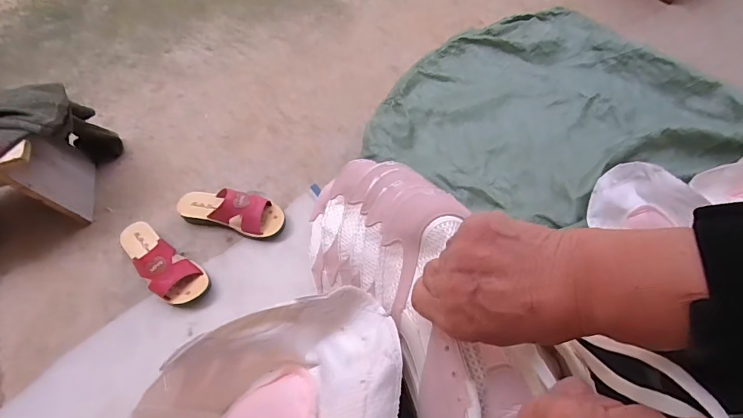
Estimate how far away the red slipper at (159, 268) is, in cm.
85.1
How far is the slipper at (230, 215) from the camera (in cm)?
90.8
